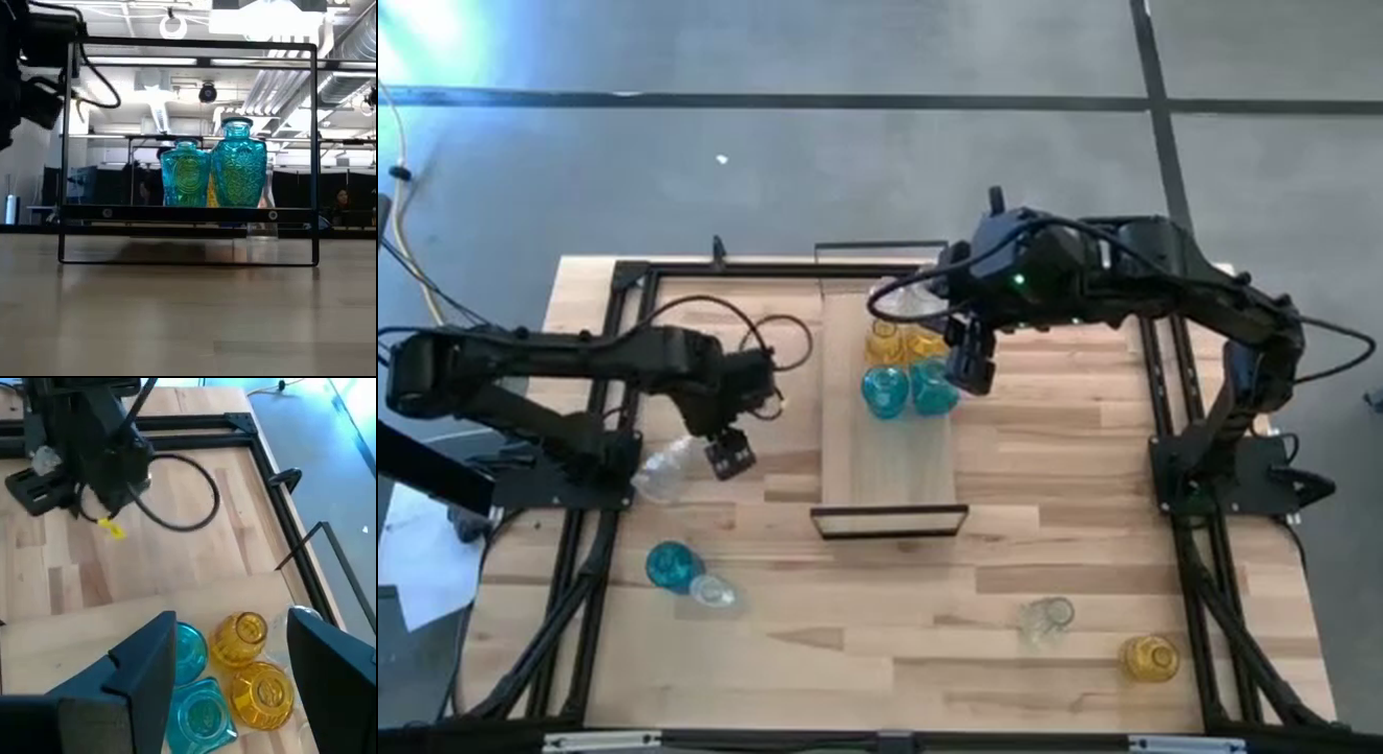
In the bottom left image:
the teal vases at pixel (x=196, y=685) alignment move from the gripper axis: 1.6 cm left; 17.6 cm down
the teal vases at pixel (x=196, y=685) distance to camera: 34.1 cm
